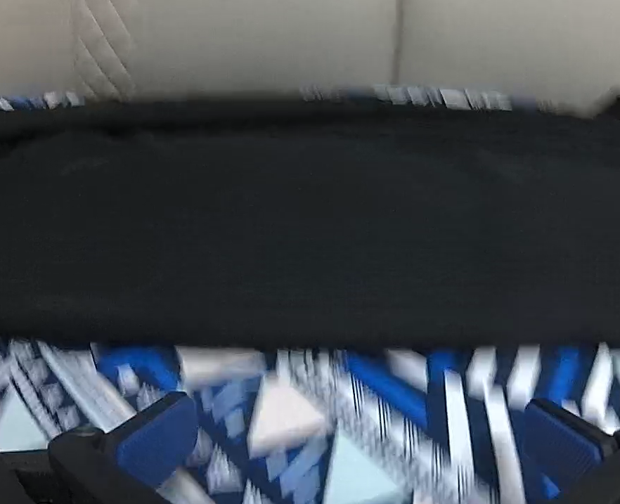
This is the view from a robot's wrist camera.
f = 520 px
Estimate the camera's range to pixel 606,448. (Unit: inches)
=> ~3.2 in
Of pixel 55,327 and pixel 240,486, which sits deeper in the scene?
=> pixel 55,327
Could you work out the distance between the patterned cover seen at 367,443 and pixel 303,408 (inches)? (Use "null" if it's out of view.)
=> ~1.0 in
